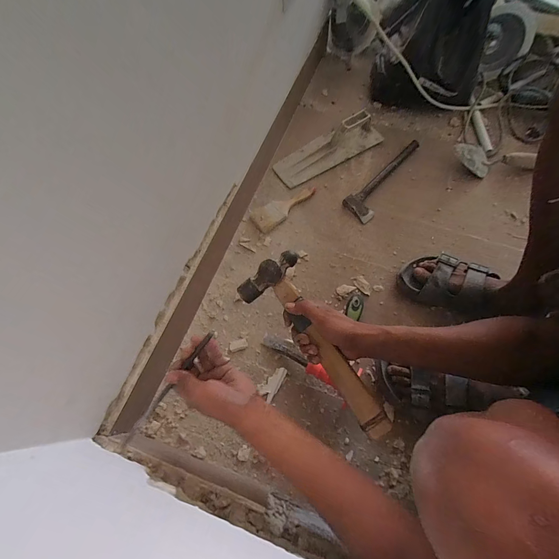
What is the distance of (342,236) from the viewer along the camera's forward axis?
2.245 feet

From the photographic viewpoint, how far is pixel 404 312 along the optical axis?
0.609 meters

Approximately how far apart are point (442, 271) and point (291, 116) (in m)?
0.645

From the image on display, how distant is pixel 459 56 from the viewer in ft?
2.588

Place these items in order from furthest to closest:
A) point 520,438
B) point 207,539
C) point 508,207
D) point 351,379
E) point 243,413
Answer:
point 508,207 > point 351,379 > point 243,413 > point 207,539 > point 520,438

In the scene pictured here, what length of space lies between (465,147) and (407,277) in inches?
15.56

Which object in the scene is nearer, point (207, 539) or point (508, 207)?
point (207, 539)

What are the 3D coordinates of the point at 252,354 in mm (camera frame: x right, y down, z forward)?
(-53, 151, 580)

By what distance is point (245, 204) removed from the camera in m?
0.877

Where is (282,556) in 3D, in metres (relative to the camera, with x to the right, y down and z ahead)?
(0.003, 0.287, 0.300)

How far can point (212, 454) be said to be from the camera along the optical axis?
1.672ft

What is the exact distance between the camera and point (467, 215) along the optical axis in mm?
702

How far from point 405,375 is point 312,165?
54.1cm

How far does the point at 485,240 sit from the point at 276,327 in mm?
528

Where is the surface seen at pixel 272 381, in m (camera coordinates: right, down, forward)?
(-0.013, 0.193, 0.548)

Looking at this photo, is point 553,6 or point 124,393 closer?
point 124,393

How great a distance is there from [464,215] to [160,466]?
0.806m

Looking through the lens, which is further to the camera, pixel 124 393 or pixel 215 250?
pixel 215 250

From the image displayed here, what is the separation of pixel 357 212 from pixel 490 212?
32.0 cm

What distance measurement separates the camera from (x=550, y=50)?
2.633 ft

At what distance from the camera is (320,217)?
708 millimetres

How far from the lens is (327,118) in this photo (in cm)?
88.8

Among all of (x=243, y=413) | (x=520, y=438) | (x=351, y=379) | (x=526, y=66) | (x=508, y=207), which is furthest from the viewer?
(x=526, y=66)
